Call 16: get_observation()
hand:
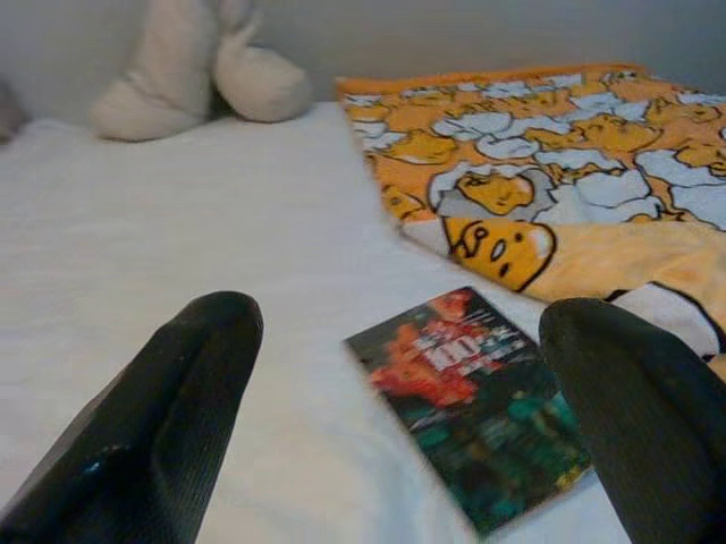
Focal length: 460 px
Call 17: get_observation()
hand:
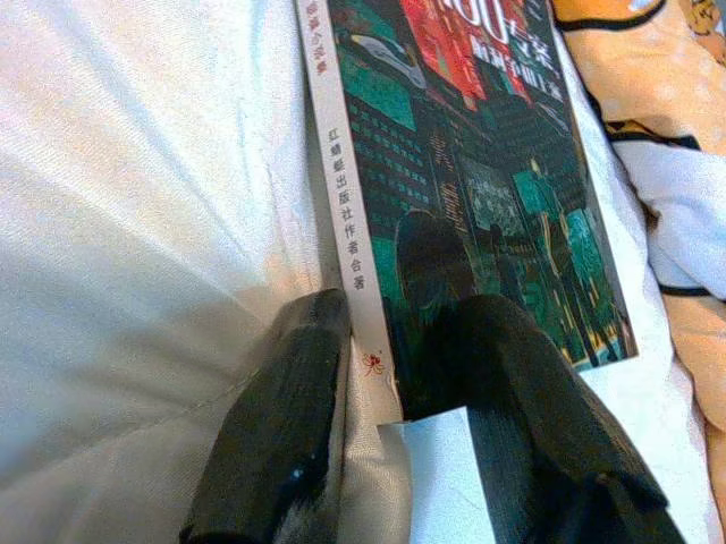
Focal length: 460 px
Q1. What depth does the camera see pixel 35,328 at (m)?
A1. 0.062m

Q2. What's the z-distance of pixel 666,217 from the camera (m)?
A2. 0.243m

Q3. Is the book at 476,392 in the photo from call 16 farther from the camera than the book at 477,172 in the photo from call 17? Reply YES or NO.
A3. YES

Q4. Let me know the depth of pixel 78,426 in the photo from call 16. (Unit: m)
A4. 0.060m

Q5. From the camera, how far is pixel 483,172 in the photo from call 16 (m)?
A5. 0.686m

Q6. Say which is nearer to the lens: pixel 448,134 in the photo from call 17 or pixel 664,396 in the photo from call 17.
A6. pixel 448,134 in the photo from call 17

